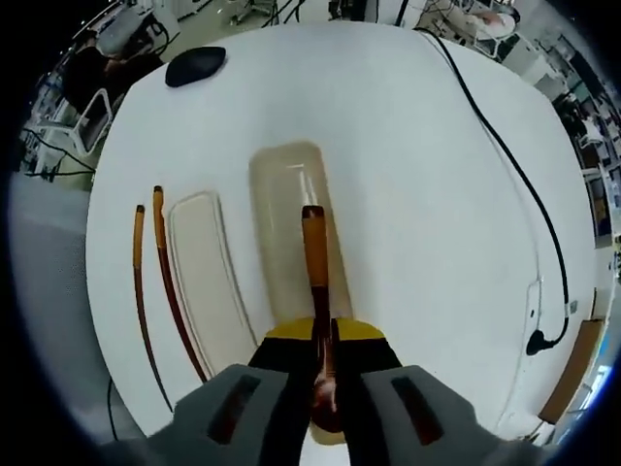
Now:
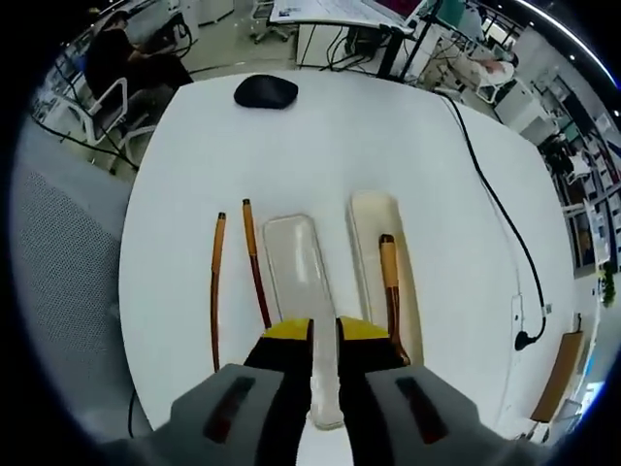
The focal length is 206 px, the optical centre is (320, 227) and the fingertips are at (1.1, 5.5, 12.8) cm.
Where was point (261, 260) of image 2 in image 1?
[169, 252]
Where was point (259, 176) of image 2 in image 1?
[179, 155]
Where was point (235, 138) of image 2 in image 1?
[161, 122]
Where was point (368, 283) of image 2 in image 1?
[272, 261]
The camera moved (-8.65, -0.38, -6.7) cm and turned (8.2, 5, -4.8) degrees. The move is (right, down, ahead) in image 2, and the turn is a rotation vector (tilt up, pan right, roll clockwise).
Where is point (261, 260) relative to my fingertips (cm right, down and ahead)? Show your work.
Match in image 1: (169, 252)
Lens distortion: too large to triangulate
Depth by eye: about 19.3 cm
Right of the camera: about -5.8 cm
Down from the camera: about 3.3 cm
From the fingertips = (right, down, depth) - fingertips = (-5.8, 3.3, 19.3) - (1.1, 5.5, 12.8) = (-6.9, -2.2, 6.5) cm
Between the fingers? no
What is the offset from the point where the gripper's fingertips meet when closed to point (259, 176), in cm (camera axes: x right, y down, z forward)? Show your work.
Match in image 1: (179, 155)
Lens distortion: too large to triangulate
Depth by eye: about 22.2 cm
Right of the camera: about -7.0 cm
Down from the camera: about -5.8 cm
From the fingertips = (right, down, depth) - fingertips = (-7.0, -5.8, 22.2) - (1.1, 5.5, 12.8) = (-8.1, -11.3, 9.4) cm
Between the fingers? no
